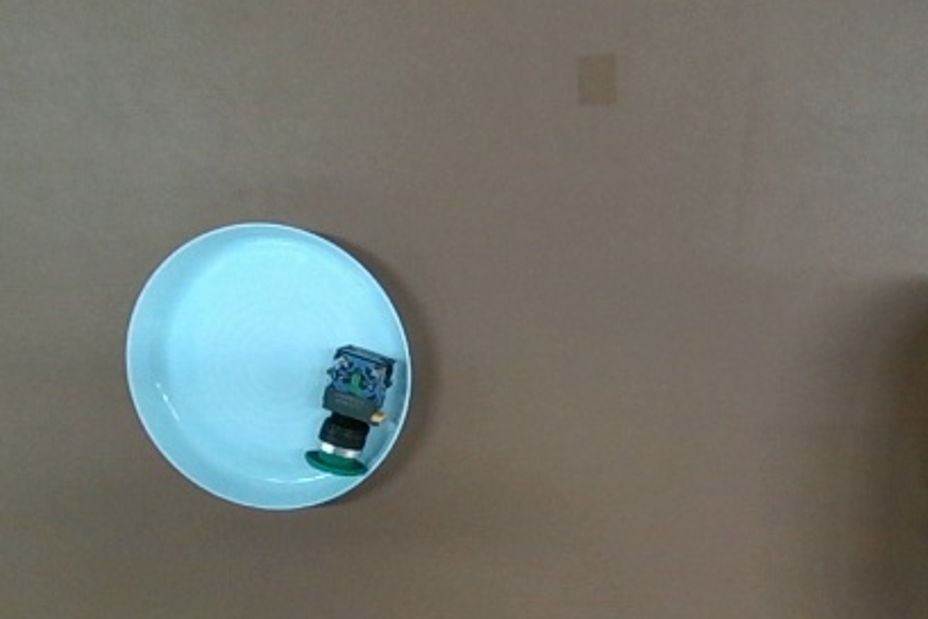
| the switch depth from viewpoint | 55 centimeters. |
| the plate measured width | 19 centimeters. |
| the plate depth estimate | 57 centimeters. |
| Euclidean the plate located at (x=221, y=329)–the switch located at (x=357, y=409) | 11 centimeters. |
